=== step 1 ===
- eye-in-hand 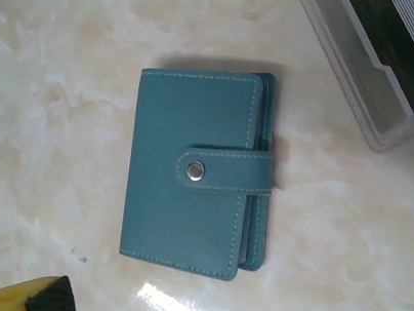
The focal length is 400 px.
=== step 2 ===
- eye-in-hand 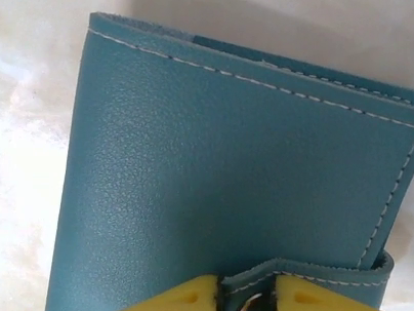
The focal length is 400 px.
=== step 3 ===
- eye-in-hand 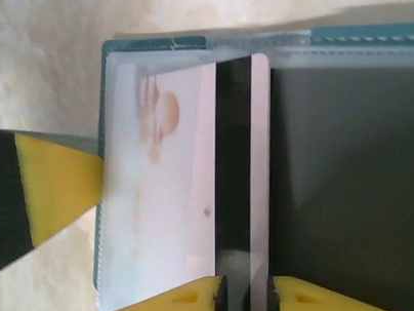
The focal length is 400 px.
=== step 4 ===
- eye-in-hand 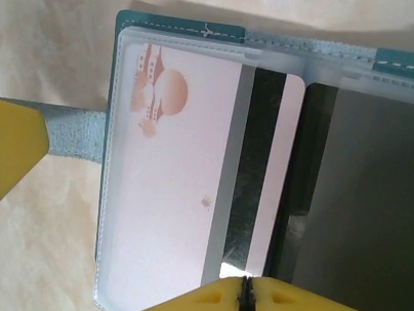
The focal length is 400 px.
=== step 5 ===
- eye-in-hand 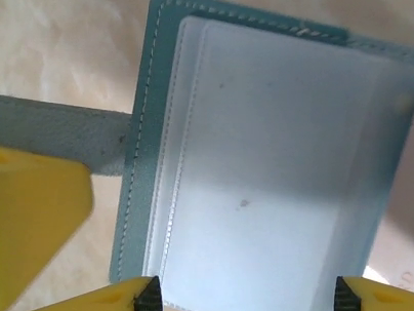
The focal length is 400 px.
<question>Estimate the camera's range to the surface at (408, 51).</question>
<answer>106 millimeters.</answer>
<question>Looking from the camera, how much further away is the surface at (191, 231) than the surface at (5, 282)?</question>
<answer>36 millimeters.</answer>
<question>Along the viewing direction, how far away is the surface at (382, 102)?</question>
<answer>104 millimeters.</answer>
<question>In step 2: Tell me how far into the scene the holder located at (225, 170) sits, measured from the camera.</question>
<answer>82 millimeters.</answer>
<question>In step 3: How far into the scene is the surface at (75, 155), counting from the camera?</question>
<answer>144 millimeters.</answer>
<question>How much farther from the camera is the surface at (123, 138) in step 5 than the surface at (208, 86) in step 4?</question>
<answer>21 millimeters.</answer>
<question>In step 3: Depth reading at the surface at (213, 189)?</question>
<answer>108 millimeters.</answer>
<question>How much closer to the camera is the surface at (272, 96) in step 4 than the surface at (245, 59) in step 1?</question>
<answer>129 millimeters.</answer>
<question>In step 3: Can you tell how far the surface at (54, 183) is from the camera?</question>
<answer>135 millimeters.</answer>
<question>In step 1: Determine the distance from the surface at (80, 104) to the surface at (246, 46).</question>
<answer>117 millimeters.</answer>
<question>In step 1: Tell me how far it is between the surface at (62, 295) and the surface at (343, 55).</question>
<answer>163 millimeters.</answer>
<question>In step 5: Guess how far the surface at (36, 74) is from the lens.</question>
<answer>256 millimeters.</answer>
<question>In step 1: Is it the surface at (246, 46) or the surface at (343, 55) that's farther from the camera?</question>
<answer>The surface at (246, 46).</answer>
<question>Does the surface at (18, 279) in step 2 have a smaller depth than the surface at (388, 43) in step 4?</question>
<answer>No.</answer>
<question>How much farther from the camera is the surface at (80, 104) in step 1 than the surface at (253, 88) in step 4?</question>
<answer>172 millimeters.</answer>
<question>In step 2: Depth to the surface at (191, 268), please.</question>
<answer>89 millimeters.</answer>
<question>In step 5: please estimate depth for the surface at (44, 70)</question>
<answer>250 millimeters.</answer>
